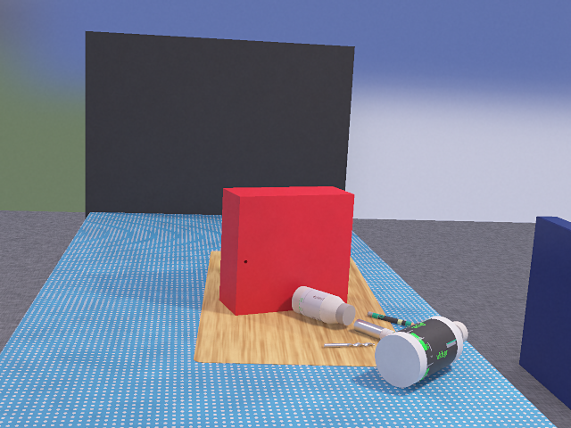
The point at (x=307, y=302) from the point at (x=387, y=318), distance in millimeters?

125 mm.

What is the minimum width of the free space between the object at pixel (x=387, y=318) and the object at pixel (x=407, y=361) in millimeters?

88 mm.

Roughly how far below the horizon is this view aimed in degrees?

11 degrees.

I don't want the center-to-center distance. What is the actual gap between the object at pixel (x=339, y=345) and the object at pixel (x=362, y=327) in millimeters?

18 mm.

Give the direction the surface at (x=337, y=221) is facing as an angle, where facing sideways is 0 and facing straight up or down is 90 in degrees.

0 degrees.

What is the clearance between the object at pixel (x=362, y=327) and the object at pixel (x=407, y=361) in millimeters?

50 mm.

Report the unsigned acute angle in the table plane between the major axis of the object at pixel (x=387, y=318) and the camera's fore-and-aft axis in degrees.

56 degrees.

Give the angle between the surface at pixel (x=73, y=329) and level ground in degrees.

0 degrees.

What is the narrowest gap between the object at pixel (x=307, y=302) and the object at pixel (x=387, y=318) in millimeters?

49 mm.

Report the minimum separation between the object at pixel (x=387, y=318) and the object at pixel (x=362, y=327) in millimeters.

57 mm.

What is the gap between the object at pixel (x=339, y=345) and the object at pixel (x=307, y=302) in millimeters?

59 mm.

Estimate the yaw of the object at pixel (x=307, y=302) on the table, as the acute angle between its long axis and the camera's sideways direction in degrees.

43 degrees.

